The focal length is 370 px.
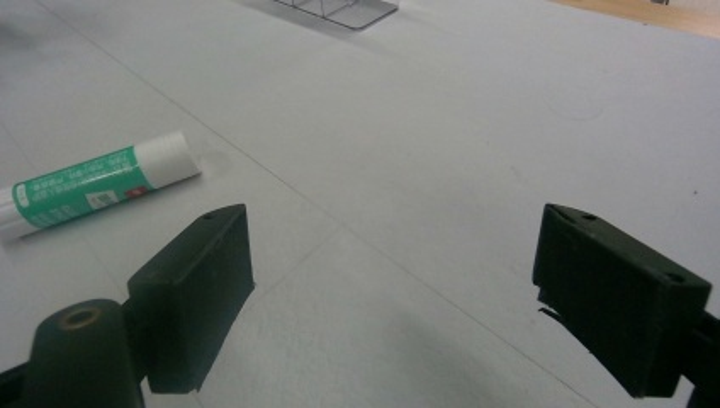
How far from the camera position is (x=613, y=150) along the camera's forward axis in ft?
0.667

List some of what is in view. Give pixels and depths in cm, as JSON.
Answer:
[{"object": "stick", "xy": [94, 184], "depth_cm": 18.3}]

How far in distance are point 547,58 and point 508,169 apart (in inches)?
4.80

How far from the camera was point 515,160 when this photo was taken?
0.667 feet

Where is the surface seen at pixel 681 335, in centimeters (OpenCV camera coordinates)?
(5.5, 2.3, 6.3)

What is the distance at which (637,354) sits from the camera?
6.6cm

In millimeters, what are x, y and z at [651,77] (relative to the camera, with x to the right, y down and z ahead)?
(194, -84, 244)

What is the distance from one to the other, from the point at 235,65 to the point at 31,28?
0.241 meters

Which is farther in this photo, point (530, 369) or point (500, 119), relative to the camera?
point (500, 119)

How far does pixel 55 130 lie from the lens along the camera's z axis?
0.251 meters

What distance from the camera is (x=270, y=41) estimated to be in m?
0.311

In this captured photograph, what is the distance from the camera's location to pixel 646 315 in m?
0.064

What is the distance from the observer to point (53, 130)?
251 mm

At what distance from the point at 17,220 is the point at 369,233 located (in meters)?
0.170

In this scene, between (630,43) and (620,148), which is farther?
(630,43)

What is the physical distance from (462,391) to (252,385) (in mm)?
78

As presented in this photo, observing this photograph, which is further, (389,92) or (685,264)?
(389,92)

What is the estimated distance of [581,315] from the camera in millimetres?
79
